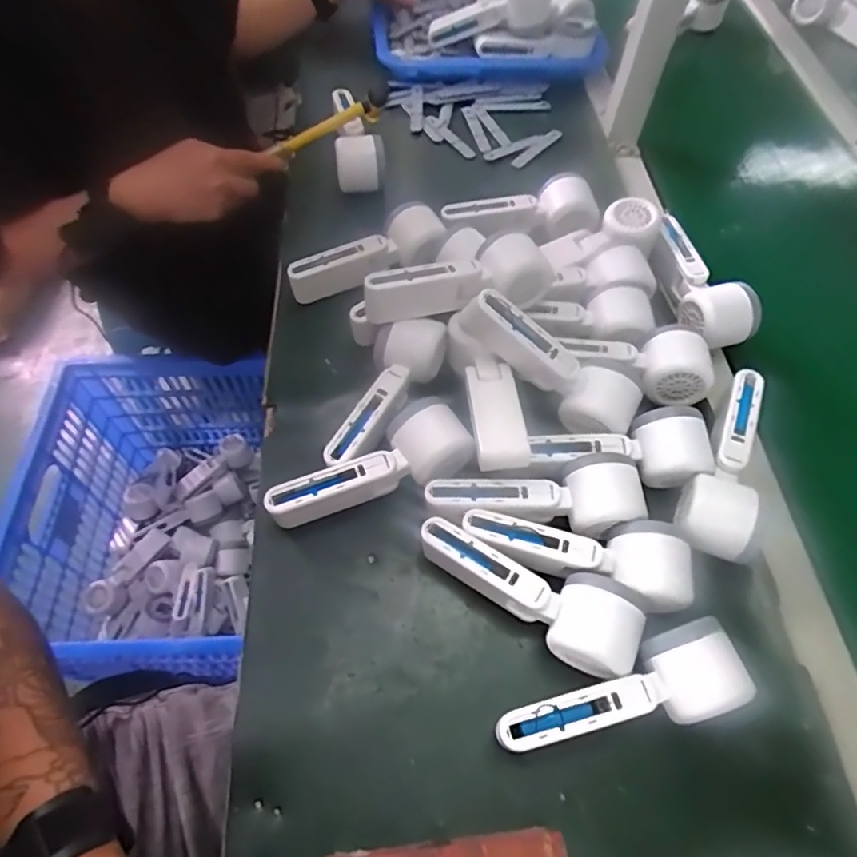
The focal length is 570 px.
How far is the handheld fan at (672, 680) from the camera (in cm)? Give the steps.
Edges: (503, 747), (737, 650)
Actual size ~ 16.8 cm
Apparent size = sqrt((737 - 503)**2 + (747 - 650)**2) = 253 px
Depth = focal length * actual size / apparent size = 570 * 16.8 / 253 = 37.8 cm
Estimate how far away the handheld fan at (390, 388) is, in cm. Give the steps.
Edges: (441, 322), (327, 464)
Actual size ~ 15.8 cm
Apparent size = sqrt((441 - 327)**2 + (464 - 322)**2) = 182 px
Depth = focal length * actual size / apparent size = 570 * 15.8 / 182 = 49.5 cm
